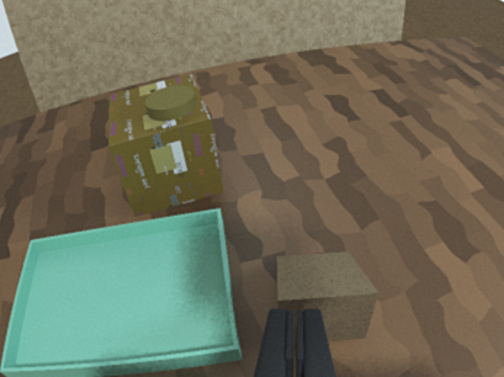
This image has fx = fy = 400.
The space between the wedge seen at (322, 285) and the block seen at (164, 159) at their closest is 0.07 metres.
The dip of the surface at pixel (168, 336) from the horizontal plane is 0°.
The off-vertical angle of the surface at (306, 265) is 54°.
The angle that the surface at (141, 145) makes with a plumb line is 0°.
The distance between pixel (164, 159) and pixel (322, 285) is 0.13 metres.
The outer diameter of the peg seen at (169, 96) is 0.03 metres.
